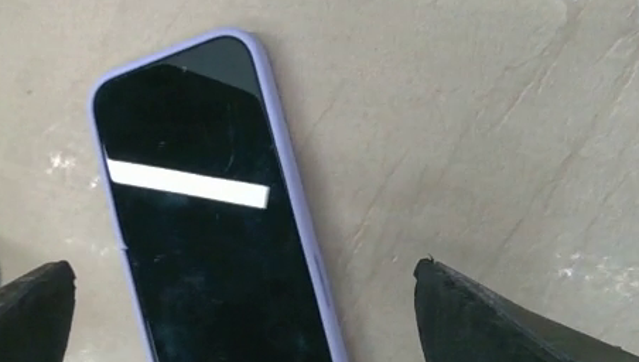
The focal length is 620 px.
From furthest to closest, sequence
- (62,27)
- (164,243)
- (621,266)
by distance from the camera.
(62,27)
(164,243)
(621,266)

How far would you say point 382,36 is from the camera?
0.22m

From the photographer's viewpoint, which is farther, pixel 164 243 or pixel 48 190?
pixel 48 190

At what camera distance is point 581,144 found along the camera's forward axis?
0.683 feet

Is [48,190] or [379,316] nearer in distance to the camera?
[379,316]

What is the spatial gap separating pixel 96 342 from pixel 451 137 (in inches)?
6.47

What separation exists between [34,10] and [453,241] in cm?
19.6

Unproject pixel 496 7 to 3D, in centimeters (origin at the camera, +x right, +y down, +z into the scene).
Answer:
(5.8, -5.7, 21.4)

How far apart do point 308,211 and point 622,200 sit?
100 millimetres

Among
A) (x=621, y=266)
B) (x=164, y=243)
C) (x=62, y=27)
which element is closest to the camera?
(x=621, y=266)

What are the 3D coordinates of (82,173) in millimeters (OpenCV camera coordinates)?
(-100, -3, 249)

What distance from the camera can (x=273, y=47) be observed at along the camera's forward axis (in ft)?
0.76

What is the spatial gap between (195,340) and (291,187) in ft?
0.23

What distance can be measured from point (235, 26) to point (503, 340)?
17.1 centimetres

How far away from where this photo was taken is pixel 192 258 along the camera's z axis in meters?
0.23

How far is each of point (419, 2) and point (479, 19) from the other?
0.83 inches

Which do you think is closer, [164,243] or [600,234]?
[600,234]

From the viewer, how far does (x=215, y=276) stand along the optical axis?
8.82 inches

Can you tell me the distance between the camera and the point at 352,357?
22.4 centimetres

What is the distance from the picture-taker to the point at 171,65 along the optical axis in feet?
0.75

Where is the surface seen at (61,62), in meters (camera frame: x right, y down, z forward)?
(-0.110, -0.050, 0.251)

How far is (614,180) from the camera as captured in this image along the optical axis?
0.21 meters

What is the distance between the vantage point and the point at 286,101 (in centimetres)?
23.0
